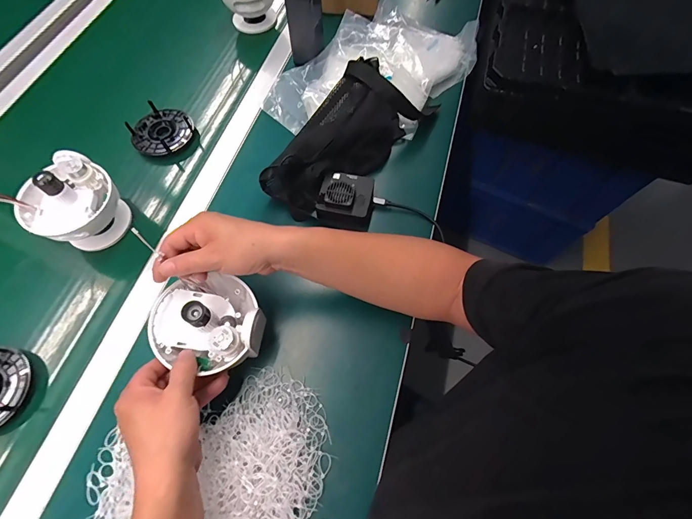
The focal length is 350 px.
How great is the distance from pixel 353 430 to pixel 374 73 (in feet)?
1.616

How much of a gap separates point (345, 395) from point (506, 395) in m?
0.214

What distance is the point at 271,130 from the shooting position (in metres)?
0.595

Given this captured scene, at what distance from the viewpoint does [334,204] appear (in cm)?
48.9

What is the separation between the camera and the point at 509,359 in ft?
0.951

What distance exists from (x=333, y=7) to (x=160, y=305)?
67.0cm

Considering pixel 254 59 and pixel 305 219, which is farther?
pixel 254 59

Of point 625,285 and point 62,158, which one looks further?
point 62,158

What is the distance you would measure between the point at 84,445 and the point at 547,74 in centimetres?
92.7

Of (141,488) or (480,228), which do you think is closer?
(141,488)

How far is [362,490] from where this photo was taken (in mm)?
391

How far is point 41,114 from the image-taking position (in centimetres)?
67.7

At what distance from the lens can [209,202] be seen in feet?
1.781

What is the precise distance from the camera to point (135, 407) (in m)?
0.312

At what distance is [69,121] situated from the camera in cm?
70.6

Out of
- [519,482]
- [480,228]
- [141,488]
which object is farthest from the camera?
[480,228]

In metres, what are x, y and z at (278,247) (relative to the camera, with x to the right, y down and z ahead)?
(-0.068, -0.013, 0.352)

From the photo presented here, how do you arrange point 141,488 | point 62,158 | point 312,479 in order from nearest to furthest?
point 141,488 → point 312,479 → point 62,158

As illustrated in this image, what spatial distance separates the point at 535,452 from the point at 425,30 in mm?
711

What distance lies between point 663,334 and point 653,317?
13mm

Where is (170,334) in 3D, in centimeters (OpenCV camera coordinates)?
(-19.5, 8.3, 38.4)

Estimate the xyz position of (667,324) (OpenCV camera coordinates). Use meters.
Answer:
(0.195, 0.039, 0.210)

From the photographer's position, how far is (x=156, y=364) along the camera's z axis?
0.373 meters
